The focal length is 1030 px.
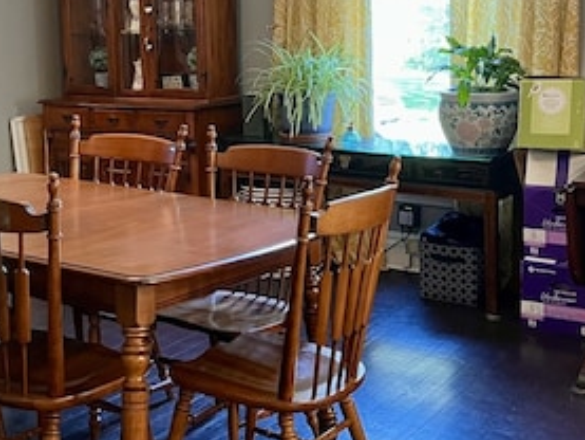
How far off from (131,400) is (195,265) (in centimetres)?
34

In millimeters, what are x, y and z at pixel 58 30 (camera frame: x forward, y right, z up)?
(5931, -1379, 1111)

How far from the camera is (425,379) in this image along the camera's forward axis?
387cm

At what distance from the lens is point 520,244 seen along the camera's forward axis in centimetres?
489

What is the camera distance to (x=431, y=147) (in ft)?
16.1

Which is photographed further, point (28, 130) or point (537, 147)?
point (28, 130)

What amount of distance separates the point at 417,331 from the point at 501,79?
116 cm

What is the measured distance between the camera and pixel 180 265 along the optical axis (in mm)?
2432

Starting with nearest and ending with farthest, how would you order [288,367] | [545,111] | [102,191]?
1. [288,367]
2. [102,191]
3. [545,111]

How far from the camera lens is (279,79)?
5.07m

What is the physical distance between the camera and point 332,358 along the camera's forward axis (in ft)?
8.28

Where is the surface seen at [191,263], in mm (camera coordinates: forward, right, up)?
(2456, -241, -102)

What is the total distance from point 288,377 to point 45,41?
13.2 feet

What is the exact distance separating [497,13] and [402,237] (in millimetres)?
1216

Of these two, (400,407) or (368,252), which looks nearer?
(368,252)

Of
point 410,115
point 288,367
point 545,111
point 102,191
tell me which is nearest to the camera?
point 288,367

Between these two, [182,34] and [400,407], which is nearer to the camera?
[400,407]

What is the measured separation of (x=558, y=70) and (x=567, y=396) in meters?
1.56

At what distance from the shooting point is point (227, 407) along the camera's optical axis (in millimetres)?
2849

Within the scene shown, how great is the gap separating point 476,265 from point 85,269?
8.81ft

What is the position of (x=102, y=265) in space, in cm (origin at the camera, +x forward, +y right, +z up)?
(241, -44, -11)

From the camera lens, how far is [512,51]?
4.75 metres

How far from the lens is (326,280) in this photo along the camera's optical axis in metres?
2.39
